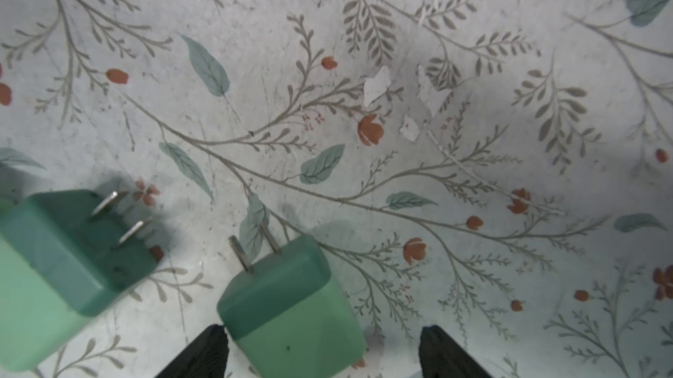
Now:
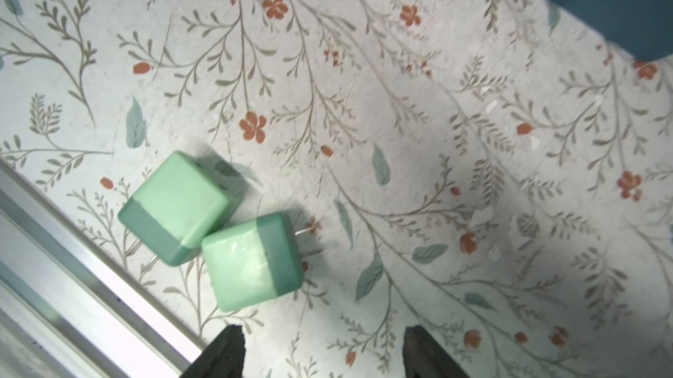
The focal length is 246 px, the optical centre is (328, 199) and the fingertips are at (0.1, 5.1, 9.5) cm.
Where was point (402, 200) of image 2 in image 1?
[258, 106]
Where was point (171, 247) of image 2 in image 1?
out of view
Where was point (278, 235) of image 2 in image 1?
[39, 231]
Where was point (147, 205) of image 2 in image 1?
out of view
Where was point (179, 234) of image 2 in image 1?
out of view
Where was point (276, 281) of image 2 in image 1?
[71, 299]
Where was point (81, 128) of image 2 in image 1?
out of view
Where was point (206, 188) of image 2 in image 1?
out of view
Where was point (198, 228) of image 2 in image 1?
out of view
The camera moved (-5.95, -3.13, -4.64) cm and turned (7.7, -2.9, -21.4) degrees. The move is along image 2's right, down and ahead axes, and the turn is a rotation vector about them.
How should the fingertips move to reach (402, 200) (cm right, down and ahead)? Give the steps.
Match in image 1: (258, 106)
Lens distortion: small
Without the rotation = (258, 106) rotated by (-7.7, 2.9, 21.4) degrees = (304, 127)
Parallax in x = 304 − 402 = -98 px
Pixels from centre = 304 − 328 = -24 px
Depth = (focal length × move right − pixels from centre × move ahead) / parallax = (246 × (-5.95) − (-24) × (-4.64)) / (-98) = (-1463.7 − 111.36) / (-98) = -1575.06 / (-98) = 16.1 cm
Right of the camera = (x − centre x) × depth / focal length = (402 − 328) × 16.1 / 246 = 4.8 cm
Down from the camera = (y − centre y) × depth / focal length = (200 − 199) × 16.1 / 246 = 0.1 cm
Offset = (right, down, depth) − fingertips = (4.8, 0.1, 16.1) − (0.1, 5.1, 9.5) = (4.7, -5.0, 6.6) cm
Between the fingers? no
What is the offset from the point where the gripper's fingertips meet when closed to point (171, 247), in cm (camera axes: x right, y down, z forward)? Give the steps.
Match in image 1: out of view, so can't triangulate
Depth by eye ≈ 12.6 cm
Right of the camera ≈ -8.0 cm
Down from the camera ≈ 2.3 cm
Offset = (right, down, depth) − fingertips = (-8.0, 2.3, 12.6) − (0.1, 5.1, 9.5) = (-8.1, -2.8, 3.1) cm
Between the fingers? no
